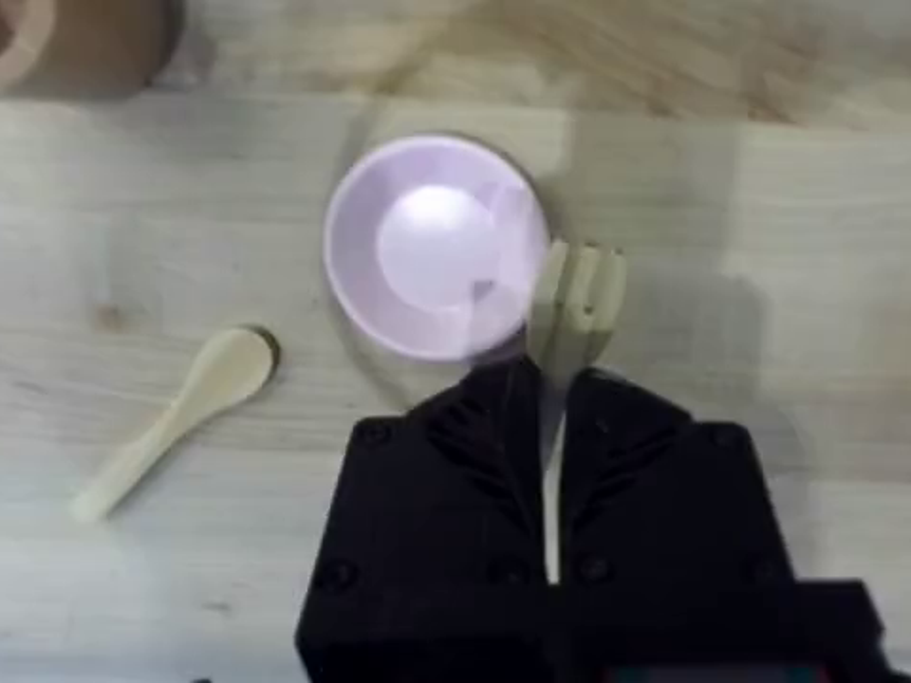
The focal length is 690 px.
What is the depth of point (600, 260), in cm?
20.4
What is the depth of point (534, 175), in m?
0.247
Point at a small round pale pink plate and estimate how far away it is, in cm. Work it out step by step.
Location: (435, 226)
Edge pixels: (399, 351), (465, 141)
Apparent span = √((465 − 399)² + (351 − 141)²) = 220 px
Actual span ≈ 7.9 cm
Distance = focal length × actual span / apparent span = 690 × 7.9 / 220 = 24.8 cm
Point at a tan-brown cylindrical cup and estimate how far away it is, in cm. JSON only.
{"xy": [14, 48], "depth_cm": 18.0}
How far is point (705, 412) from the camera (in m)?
0.276
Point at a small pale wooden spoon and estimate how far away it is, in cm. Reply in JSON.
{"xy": [238, 357], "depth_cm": 26.1}
